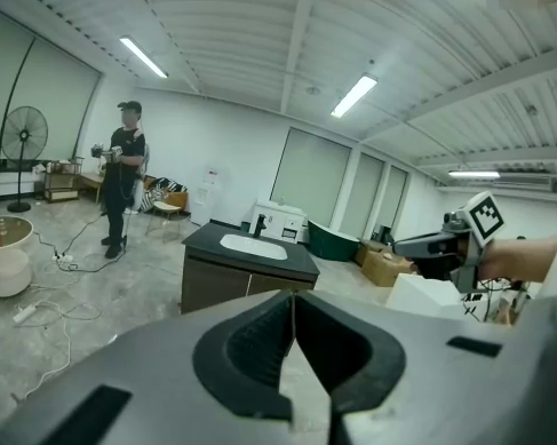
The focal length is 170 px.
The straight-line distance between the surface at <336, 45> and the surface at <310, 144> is 234 cm.
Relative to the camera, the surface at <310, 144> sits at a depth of 360 cm.
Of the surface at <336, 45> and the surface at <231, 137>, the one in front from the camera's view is the surface at <336, 45>.
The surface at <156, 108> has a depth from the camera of 317 cm.
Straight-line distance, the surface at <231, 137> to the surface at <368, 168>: 334 cm.
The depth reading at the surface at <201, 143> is 346 cm.
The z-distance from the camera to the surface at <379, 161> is 374 cm.
